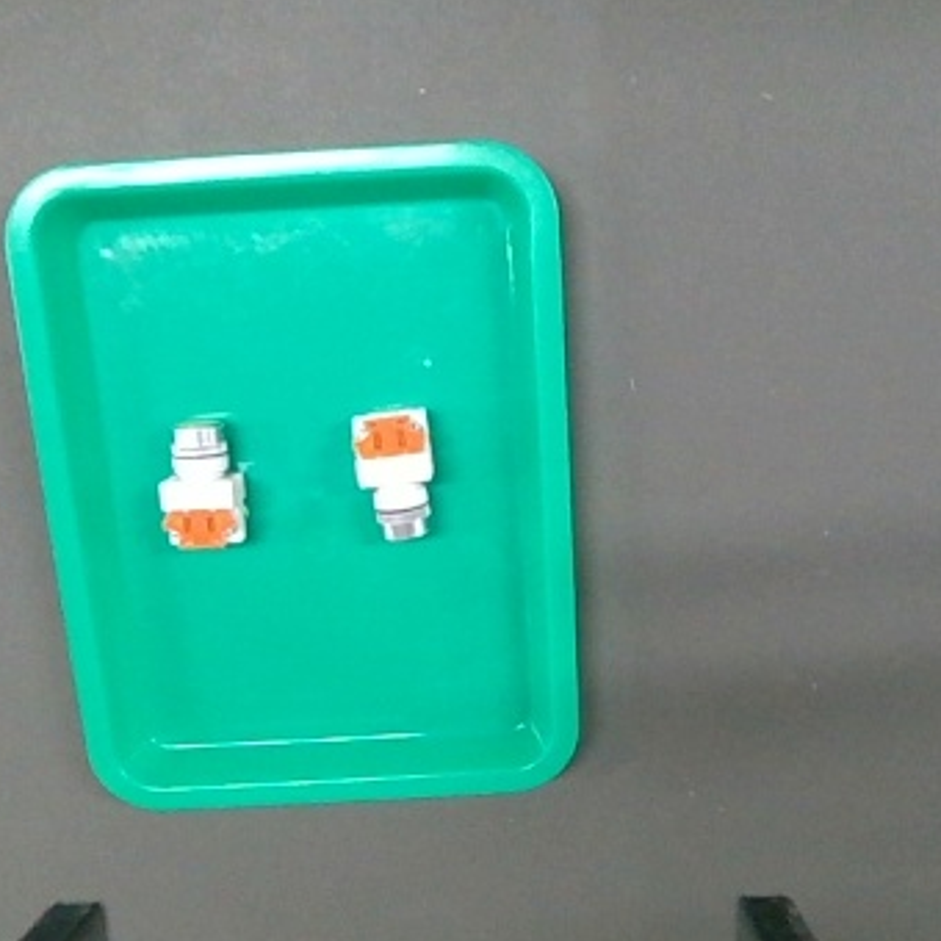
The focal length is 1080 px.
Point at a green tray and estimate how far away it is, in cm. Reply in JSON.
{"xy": [280, 297], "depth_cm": 54.0}
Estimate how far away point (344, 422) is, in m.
0.556
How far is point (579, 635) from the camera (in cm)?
58.7
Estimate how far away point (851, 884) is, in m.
0.627
